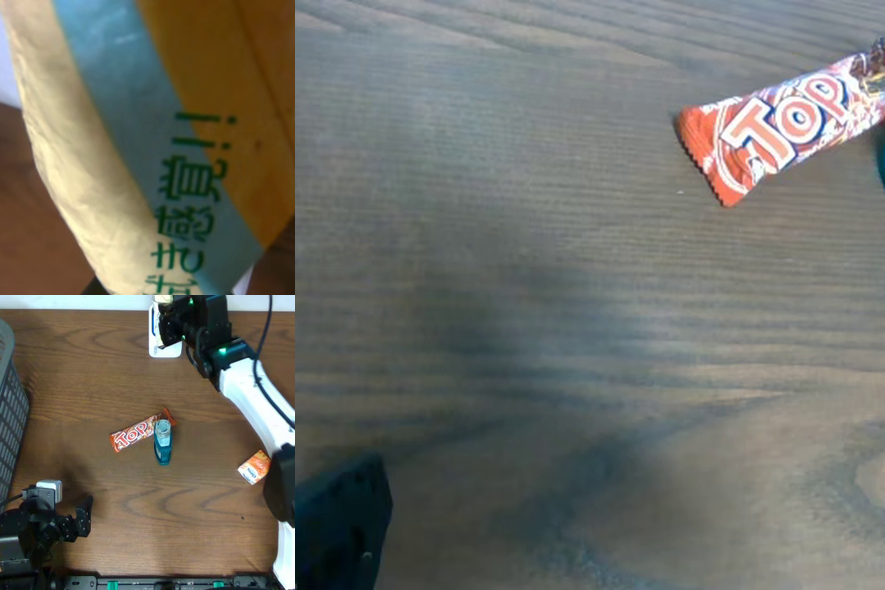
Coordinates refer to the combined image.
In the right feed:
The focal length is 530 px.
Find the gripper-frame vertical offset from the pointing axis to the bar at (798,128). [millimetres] up: 31 mm
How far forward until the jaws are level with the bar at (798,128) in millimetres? about 201 mm
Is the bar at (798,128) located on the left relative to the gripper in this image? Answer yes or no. no
